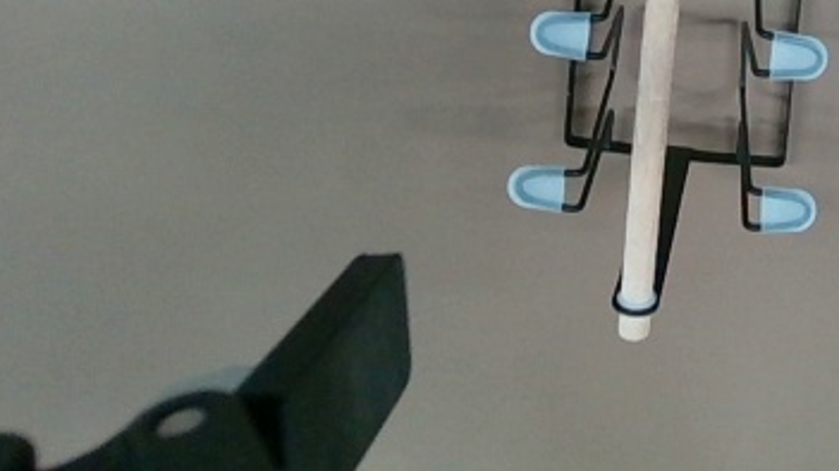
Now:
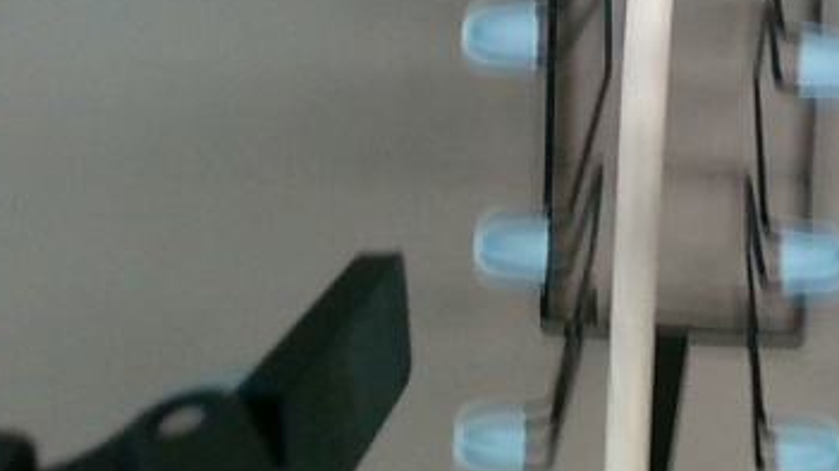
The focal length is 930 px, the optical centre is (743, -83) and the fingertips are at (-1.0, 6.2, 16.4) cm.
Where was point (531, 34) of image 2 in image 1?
out of view
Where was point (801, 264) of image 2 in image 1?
[788, 56]
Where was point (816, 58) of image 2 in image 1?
out of view
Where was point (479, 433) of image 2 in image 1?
[528, 178]
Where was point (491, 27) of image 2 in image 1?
out of view
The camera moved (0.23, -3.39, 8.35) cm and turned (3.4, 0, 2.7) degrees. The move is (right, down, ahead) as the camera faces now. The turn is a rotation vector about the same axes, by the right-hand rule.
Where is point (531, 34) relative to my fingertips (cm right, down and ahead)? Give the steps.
In image 1: out of view, so can't triangulate
Estimated depth ~ 30.1 cm
Right of the camera = (x - centre x) * depth / focal length = (531 - 743) * 30.1 / 930 = -6.9 cm
Down from the camera = (y - centre y) * depth / focal length = (34 - (-83)) * 30.1 / 930 = 3.8 cm
Offset = (right, down, depth) - fingertips = (-6.9, 3.8, 30.1) - (-1.0, 6.2, 16.4) = (-5.9, -2.4, 13.7) cm
Is that point where the fingertips would close? no
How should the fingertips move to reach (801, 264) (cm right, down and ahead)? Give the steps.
In image 1: (788, 56)
Lens distortion: small
With the camera's turn undone = (788, 56) rotated by (-3.4, 0, -2.7) degrees = (796, 111)
Shift in y = 111 - 264 = -153 px
Pixels from centre = 111 - (-83) = 194 px
Depth = (focal length * move down - pixels from centre * move ahead) / shift = (930 * (-3.39) - 194 * 8.35) / (-153) = (-3152.7 - 1619.9) / (-153) = -4772.6 / (-153) = 31.2 cm
Right of the camera = (x - centre x) * depth / focal length = (801 - 743) * 31.2 / 930 = 1.9 cm
Down from the camera = (y - centre y) * depth / focal length = (264 - (-83)) * 31.2 / 930 = 11.6 cm
Offset = (right, down, depth) - fingertips = (1.9, 11.6, 31.2) - (-1.0, 6.2, 16.4) = (2.9, 5.4, 14.8) cm
Is that point where the fingertips would close? no
